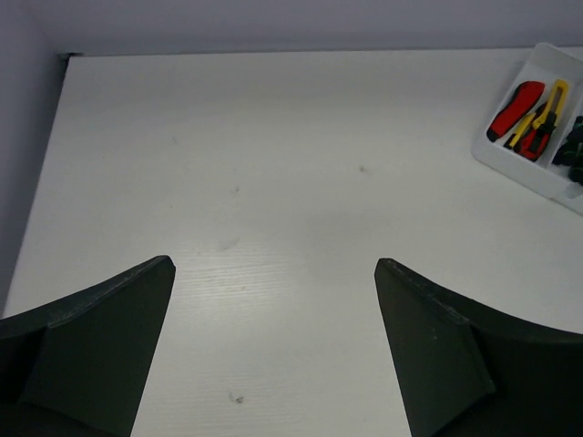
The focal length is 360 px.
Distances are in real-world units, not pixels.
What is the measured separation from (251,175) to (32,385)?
462 mm

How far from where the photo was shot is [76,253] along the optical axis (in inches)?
18.29

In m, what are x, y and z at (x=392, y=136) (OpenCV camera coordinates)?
(0.163, -0.138, 0.556)

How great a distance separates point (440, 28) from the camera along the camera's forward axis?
62.8 centimetres

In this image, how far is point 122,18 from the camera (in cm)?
57.4

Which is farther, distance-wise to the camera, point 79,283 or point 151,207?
point 151,207

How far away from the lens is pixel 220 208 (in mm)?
496

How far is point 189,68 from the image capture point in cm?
60.3

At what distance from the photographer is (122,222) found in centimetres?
48.4

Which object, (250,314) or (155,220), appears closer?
(250,314)

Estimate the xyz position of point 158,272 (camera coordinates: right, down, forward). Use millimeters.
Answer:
(-48, 18, 134)

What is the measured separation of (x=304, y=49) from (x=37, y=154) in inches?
18.94

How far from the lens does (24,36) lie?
1.833 ft

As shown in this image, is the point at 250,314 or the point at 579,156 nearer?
the point at 250,314

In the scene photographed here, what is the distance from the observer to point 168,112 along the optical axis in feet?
1.85

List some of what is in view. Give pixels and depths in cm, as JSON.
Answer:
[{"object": "knives", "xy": [515, 105], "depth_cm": 56.3}]

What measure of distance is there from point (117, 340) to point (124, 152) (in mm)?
492

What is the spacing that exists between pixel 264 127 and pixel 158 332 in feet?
1.52
